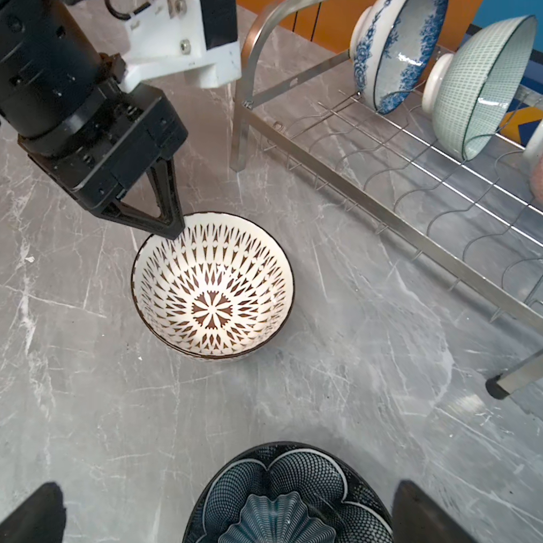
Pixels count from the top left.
1. How far forward is the dish rack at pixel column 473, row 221, measured from the fingertips along where the gripper points?
Approx. 317 mm
2. Q: lateral offset of the dish rack from the end effector's fingertips.
259 mm to the right
3. Looking at this photo, what's the depth of the white patterned bowl at pixel column 212, row 280?
Approx. 305 mm
4. Should the TCP slide left or right to align with the white patterned bowl at pixel column 212, row 280?
Left
